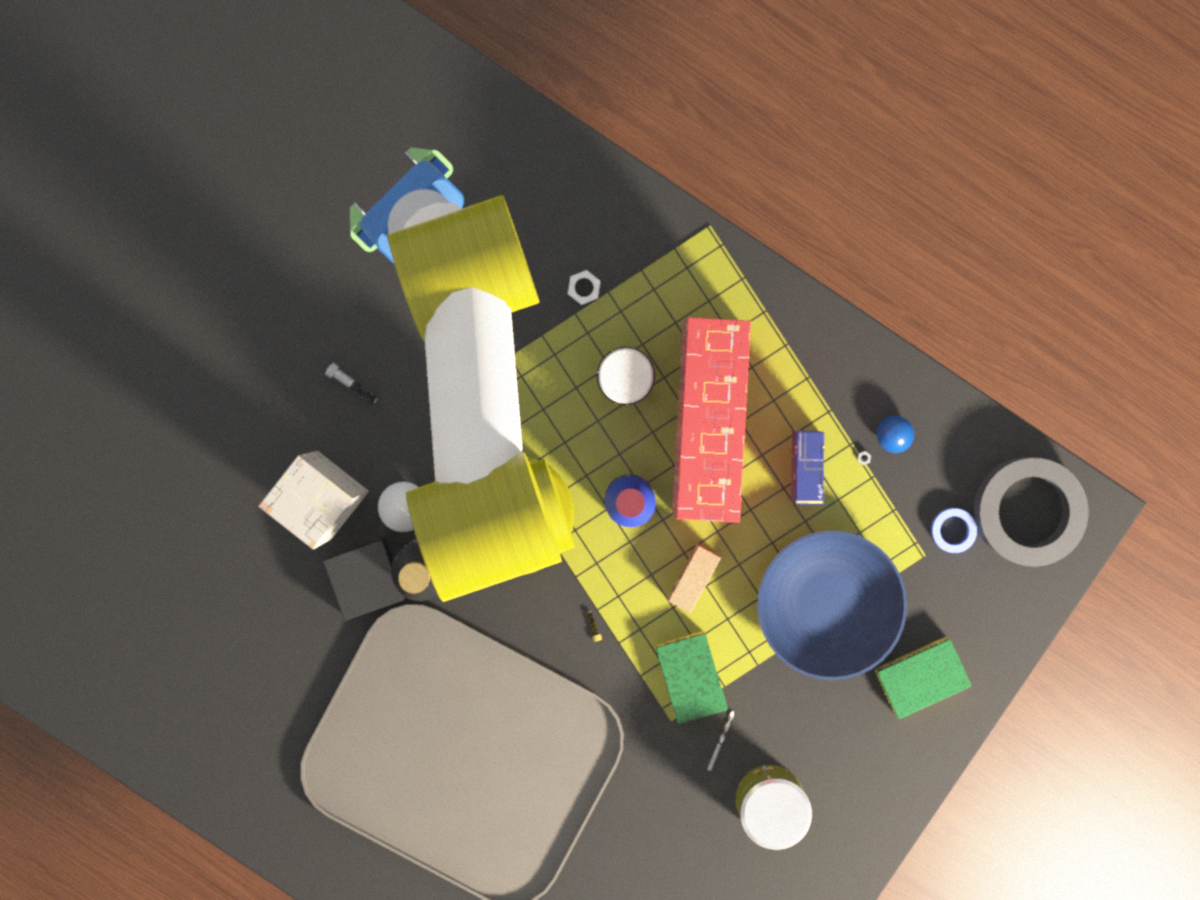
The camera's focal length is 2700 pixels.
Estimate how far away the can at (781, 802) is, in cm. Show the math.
Physical span ~ 7.3 cm
Endpoints: (742, 822), (804, 791)
Span in the image = sqrt((804 - 742)**2 + (822 - 791)**2) = 69 px
Depth = focal length * physical span / span in the image = 2700 * 7.3 / 69 = 285.7 cm
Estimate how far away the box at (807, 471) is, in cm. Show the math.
Physical span ~ 7.6 cm
Endpoints: (807, 503), (808, 431)
Span in the image = sqrt((808 - 807)**2 + (503 - 431)**2) = 72 px
Depth = focal length * physical span / span in the image = 2700 * 7.6 / 72 = 285.0 cm
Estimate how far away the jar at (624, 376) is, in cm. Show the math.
Physical span ~ 6.0 cm
Endpoints: (596, 376), (654, 376)
Span in the image = 654 - 596 = 58 px
Depth = focal length * physical span / span in the image = 2700 * 6.0 / 58 = 279.3 cm
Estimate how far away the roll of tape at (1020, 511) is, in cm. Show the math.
Physical span ~ 12.0 cm
Endpoints: (974, 511), (1087, 511)
Span in the image = 1087 - 974 = 113 px
Depth = focal length * physical span / span in the image = 2700 * 12.0 / 113 = 286.7 cm
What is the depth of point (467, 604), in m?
2.917
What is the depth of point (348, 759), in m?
2.918
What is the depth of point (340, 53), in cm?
290.3
